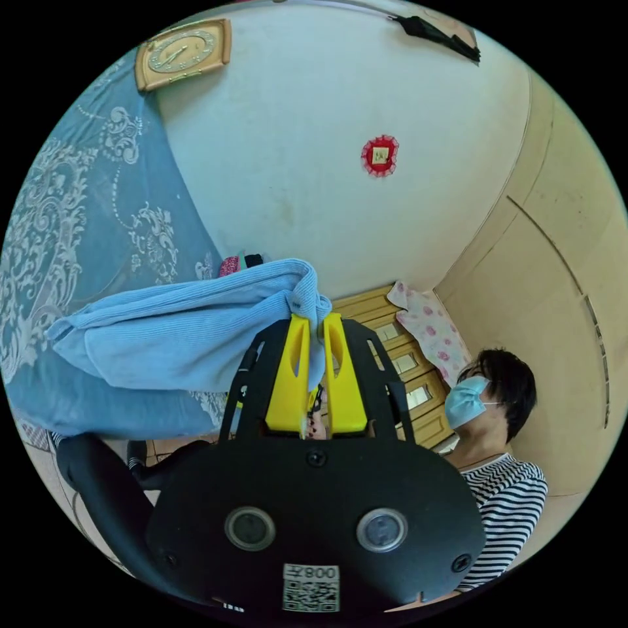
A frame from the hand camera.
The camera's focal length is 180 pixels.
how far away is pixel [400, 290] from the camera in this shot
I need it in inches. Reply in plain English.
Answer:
The distance from the camera to pixel [400, 290] is 110.2 inches.
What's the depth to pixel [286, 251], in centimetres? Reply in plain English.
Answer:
Measured from the camera, pixel [286, 251] is 177.3 centimetres away.
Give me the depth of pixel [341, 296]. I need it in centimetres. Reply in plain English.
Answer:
The camera sees pixel [341, 296] at a depth of 284.0 centimetres.
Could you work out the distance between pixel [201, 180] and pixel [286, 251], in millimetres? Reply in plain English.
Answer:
The vector from pixel [201, 180] to pixel [286, 251] has a length of 1039 millimetres.
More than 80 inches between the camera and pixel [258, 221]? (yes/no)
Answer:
No
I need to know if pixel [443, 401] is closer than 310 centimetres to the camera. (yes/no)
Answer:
Yes
